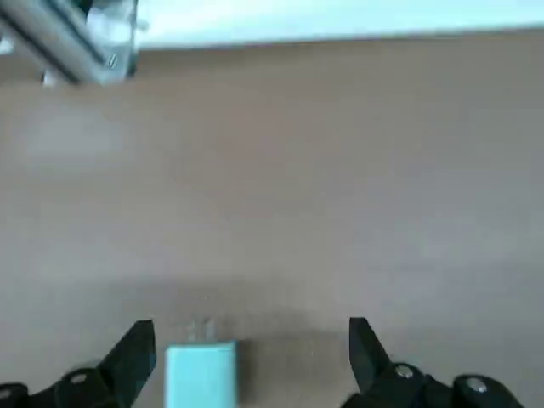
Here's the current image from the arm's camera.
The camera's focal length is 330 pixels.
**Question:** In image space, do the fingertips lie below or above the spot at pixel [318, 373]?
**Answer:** In the photo, the fingertips are above the spot at pixel [318, 373].

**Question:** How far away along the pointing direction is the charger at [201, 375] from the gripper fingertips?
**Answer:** The charger at [201, 375] is 41 millimeters ahead.

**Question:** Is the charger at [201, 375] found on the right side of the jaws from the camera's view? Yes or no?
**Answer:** no

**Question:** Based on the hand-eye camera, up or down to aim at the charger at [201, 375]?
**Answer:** It's down.

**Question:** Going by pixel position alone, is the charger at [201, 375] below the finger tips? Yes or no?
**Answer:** Yes.

